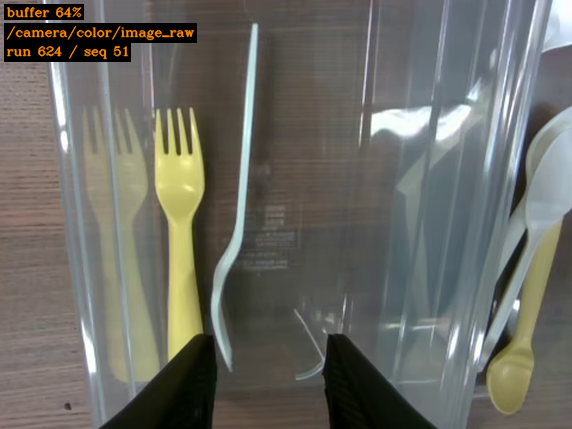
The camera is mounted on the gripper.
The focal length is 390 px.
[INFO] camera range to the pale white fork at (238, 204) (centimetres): 21.8
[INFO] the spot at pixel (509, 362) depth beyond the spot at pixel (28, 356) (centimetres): 4.1
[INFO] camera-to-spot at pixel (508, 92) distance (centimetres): 22.1
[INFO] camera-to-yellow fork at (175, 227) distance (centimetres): 20.3
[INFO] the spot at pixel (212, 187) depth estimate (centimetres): 21.3
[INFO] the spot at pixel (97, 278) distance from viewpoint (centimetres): 21.7
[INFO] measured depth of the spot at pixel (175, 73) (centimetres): 19.4
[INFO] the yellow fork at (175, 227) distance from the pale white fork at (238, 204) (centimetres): 3.7
